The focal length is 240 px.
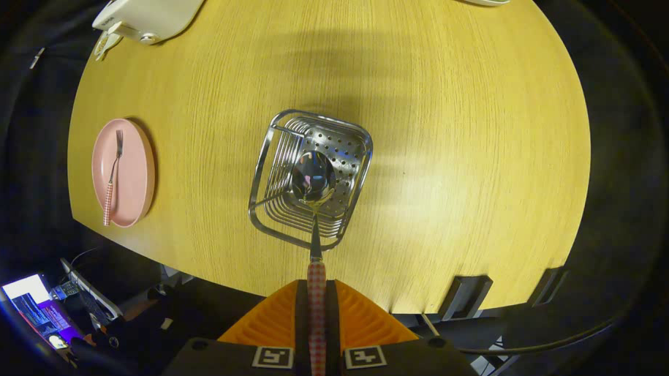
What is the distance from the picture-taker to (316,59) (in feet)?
0.784

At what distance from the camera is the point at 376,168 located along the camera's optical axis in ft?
0.820

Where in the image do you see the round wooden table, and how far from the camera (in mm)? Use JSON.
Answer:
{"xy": [467, 137], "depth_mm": 230}

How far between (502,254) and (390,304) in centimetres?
16.4

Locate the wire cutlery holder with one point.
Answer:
(337, 137)

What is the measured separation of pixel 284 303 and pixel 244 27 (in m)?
0.366

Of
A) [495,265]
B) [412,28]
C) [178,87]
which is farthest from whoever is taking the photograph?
[178,87]

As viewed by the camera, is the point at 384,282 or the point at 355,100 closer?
the point at 355,100

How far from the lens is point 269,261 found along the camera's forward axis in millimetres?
287

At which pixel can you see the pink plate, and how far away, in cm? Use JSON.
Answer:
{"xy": [132, 174], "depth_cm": 30.3}

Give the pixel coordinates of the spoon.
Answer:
(314, 190)

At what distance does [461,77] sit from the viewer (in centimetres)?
21.8

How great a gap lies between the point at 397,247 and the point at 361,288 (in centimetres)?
7.6

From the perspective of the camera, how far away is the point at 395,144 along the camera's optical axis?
0.797 feet

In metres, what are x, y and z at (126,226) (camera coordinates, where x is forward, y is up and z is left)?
(0.300, -0.078, 0.368)

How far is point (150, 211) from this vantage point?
313 millimetres

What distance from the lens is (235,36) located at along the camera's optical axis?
247 millimetres

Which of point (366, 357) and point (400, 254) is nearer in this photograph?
point (366, 357)

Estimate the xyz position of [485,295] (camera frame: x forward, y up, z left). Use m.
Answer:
(0.233, -0.156, -0.198)

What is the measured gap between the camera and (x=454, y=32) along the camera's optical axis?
20.6 centimetres

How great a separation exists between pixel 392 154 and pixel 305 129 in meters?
0.099

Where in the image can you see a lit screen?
(37, 307)
